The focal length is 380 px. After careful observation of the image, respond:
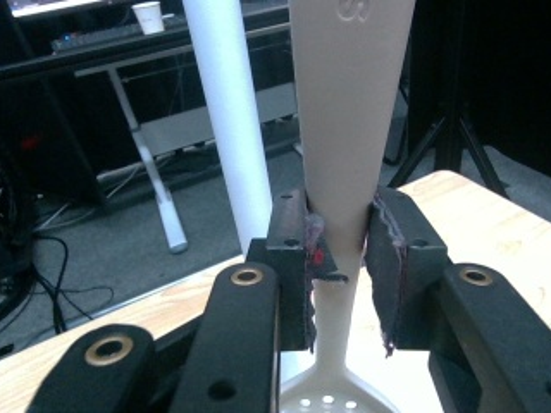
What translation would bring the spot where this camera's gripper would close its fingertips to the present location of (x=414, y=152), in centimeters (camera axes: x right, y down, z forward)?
(54.5, -22.2, 136.5)

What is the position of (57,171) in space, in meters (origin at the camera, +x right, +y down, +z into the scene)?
(-0.923, -0.151, 1.663)

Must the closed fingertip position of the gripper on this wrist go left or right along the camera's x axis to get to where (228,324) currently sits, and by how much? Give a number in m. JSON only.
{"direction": "left", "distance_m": 0.026}

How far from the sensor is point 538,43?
46.09 inches

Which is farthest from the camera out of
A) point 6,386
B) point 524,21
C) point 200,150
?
point 200,150

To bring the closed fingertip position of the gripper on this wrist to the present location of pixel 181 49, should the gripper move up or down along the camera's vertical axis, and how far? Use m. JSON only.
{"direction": "up", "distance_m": 0.410}

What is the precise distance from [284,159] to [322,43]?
1.89 m

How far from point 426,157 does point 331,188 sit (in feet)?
6.01

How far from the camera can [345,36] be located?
0.215ft

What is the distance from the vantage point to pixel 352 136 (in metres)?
0.08

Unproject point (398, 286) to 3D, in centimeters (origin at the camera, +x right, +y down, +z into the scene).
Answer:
(2.6, 1.7, 7.7)

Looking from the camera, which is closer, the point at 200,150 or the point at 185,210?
the point at 185,210

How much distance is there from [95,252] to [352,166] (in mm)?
1619

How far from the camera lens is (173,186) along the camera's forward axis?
183.9cm

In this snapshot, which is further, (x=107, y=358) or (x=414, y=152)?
(x=414, y=152)

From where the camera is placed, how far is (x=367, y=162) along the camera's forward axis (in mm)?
84

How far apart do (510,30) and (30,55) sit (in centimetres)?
160.5

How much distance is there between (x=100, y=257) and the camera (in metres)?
1.49

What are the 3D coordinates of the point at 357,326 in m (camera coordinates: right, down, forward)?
(0.088, 0.128, 0.395)

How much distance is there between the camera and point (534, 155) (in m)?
1.35

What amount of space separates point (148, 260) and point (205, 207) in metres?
0.35

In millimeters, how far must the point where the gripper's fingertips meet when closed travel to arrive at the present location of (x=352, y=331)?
316

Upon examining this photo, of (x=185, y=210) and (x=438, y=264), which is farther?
(x=185, y=210)

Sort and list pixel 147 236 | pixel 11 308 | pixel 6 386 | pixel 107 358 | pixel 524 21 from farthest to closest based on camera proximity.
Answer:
pixel 147 236 → pixel 11 308 → pixel 524 21 → pixel 6 386 → pixel 107 358

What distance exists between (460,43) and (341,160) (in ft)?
4.57

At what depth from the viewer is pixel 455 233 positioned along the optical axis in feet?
1.58

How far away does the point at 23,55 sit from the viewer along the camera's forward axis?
1.25 m
